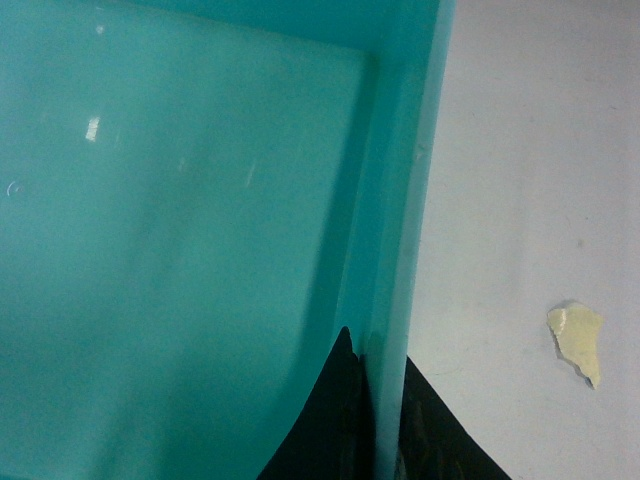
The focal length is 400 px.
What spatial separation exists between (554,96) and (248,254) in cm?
17.9

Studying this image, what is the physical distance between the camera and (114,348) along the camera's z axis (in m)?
0.171

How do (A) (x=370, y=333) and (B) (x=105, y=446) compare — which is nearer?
(A) (x=370, y=333)

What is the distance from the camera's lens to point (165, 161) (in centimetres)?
19.2

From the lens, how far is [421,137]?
0.289ft

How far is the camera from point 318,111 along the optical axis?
0.201 m

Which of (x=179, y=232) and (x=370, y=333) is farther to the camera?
(x=179, y=232)

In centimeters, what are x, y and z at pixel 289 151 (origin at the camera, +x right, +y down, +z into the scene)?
(-1.8, -4.6, 19.6)

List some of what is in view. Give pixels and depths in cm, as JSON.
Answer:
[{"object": "yellowish chip", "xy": [578, 339], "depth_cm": 17.5}]

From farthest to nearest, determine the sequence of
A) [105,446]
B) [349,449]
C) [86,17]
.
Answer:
[86,17] → [105,446] → [349,449]

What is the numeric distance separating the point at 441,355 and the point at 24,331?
7.02 inches

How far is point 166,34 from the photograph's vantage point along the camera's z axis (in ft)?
0.686

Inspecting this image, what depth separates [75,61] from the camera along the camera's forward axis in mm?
203

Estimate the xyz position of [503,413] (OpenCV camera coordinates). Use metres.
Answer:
(0.073, 0.069, 0.165)

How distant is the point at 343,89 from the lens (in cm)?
20.4

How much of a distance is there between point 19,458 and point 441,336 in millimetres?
171

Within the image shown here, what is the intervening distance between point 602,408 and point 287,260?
0.146m

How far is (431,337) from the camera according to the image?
0.173 meters
